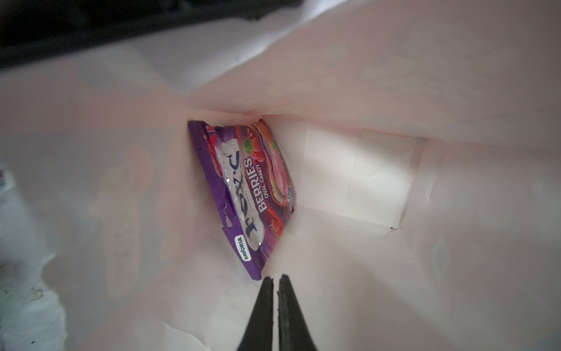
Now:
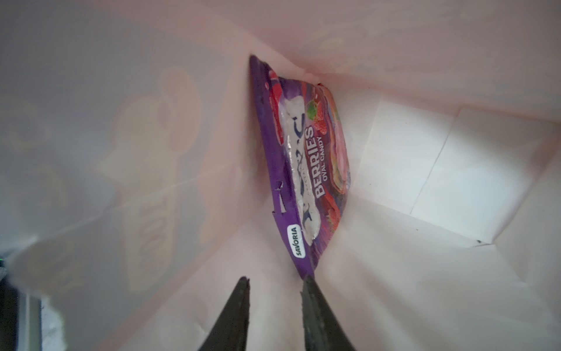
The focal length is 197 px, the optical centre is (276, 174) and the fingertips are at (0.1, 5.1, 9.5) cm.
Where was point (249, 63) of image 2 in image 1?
[187, 126]
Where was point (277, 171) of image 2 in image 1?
[220, 196]
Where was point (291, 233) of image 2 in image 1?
[238, 242]
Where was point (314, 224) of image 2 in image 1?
[259, 233]
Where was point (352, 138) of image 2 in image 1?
[292, 160]
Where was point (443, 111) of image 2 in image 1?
[351, 134]
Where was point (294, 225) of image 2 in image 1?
[240, 236]
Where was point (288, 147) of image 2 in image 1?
[226, 178]
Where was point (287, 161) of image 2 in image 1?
[227, 188]
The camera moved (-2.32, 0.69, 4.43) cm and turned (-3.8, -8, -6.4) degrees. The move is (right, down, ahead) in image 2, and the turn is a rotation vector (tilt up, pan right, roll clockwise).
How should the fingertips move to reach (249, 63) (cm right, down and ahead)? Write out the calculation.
Same point in image 1: (187, 126)
Lens distortion: small
Without the rotation = (187, 126) rotated by (3.8, 8, 6.4) degrees = (223, 107)
Parallax in y = 107 - 63 = 44 px
Pixels from centre = 107 - 174 = -67 px
Depth = (focal length * move down - pixels from centre * move ahead) / parallax = (197 * 0.69 - (-67) * 4.43) / 44 = (135.93 - (-296.81)) / 44 = 432.74 / 44 = 9.8 cm
Right of the camera: about -1.3 cm
Down from the camera: about -5.2 cm
From the fingertips = (right, down, depth) - fingertips = (-1.3, -5.2, 9.8) - (0.1, 5.1, 9.5) = (-1.4, -10.3, 0.3) cm
Between the fingers? no
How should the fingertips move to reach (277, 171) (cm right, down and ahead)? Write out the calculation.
Same point in image 1: (220, 196)
Lens distortion: small
Without the rotation = (220, 196) rotated by (3.8, 8, 6.4) degrees = (248, 178)
Parallax in x = 248 - 277 = -29 px
Pixels from centre = 248 - 276 = -28 px
Depth = (focal length * move right - pixels from centre * move ahead) / parallax = (197 * (-2.32) - (-28) * 4.43) / (-29) = (-457.04 - (-124.04)) / (-29) = -333 / (-29) = 11.5 cm
Right of the camera = (x - centre x) * depth / focal length = (277 - 276) * 11.5 / 197 = 0.1 cm
Down from the camera = (y - centre y) * depth / focal length = (171 - 174) * 11.5 / 197 = -0.2 cm
From the fingertips = (right, down, depth) - fingertips = (0.1, -0.2, 11.5) - (0.1, 5.1, 9.5) = (0.0, -5.3, 2.0) cm
Between the fingers? no
